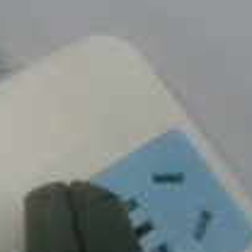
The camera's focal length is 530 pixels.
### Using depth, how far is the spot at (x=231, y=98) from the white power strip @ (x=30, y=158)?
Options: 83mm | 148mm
83mm

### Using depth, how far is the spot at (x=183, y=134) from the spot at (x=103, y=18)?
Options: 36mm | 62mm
62mm

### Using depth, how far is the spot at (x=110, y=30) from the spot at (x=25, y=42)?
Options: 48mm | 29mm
29mm

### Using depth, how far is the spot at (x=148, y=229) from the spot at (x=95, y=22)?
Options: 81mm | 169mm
81mm

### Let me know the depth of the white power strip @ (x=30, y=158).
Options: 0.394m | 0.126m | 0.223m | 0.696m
0.126m

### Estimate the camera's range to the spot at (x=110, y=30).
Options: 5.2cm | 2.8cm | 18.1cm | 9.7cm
18.1cm

